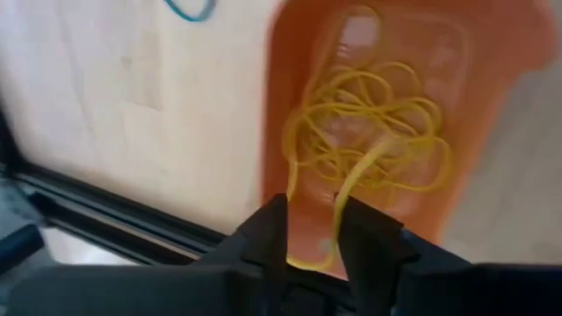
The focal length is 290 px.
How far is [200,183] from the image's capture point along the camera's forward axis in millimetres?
257

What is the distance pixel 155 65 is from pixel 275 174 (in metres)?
0.130

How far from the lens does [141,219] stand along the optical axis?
287mm

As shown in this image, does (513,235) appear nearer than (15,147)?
Yes

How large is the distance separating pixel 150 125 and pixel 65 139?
0.400 feet

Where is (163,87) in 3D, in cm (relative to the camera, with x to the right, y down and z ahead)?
(-9.4, -5.8, 22.2)

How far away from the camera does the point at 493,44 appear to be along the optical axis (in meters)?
0.139

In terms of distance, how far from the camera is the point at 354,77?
0.555 feet

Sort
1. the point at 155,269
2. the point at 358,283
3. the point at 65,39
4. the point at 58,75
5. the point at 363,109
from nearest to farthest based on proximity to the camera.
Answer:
the point at 155,269
the point at 358,283
the point at 363,109
the point at 65,39
the point at 58,75

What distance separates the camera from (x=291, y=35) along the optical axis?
13.4 centimetres

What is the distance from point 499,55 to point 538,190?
8.9 cm

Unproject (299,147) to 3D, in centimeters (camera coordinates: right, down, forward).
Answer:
(1.1, -0.9, 19.3)

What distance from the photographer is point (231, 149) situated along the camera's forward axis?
22.9cm

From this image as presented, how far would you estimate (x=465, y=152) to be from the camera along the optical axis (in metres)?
0.164

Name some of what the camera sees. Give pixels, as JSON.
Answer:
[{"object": "yellow strand", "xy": [338, 206]}]

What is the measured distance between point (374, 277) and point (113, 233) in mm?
343

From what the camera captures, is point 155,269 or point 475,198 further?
point 475,198

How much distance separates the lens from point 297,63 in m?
0.153
